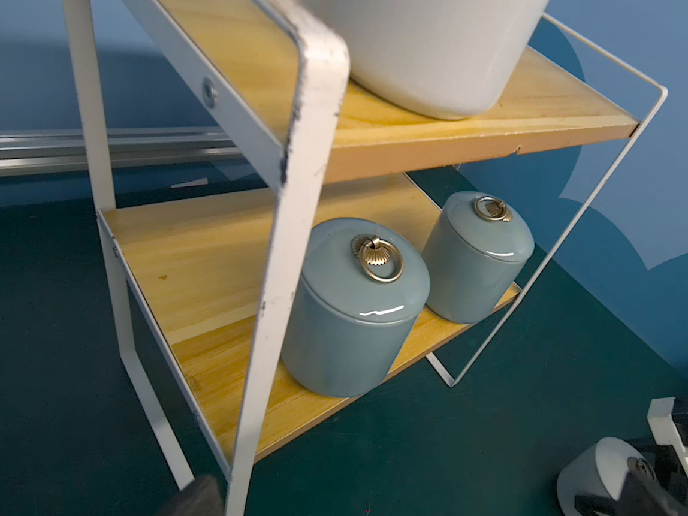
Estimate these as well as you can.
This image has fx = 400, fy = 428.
Distance from the spot at pixel [524, 513] to the spot at pixel [313, 63], in cm? About 45.3 centimeters.
What's the range from the camera to the spot at pixel [200, 220], in cm? Looks like 32.2 centimeters.
Order the spot at pixel [406, 483] and the spot at pixel [473, 82] by distance to the camera: which is closest? That would be the spot at pixel [473, 82].
From the camera, how far is the spot at pixel [313, 63], in cm? I'd say 8.0 centimeters.
i need the depth for the spot at pixel [330, 38]
(in cm) 8.2 centimeters or so.
Depth-wise, the spot at pixel [522, 226] or the spot at pixel [524, 513]: which comes first? The spot at pixel [522, 226] is closest.
What's the 3D distance the spot at pixel [522, 226] to the spot at pixel [406, 483], in cm? Estimated: 25.4 centimeters.
Q: distance between the spot at pixel [473, 82] and the spot at pixel [330, 38], in cm? Approximately 6.1 centimeters.
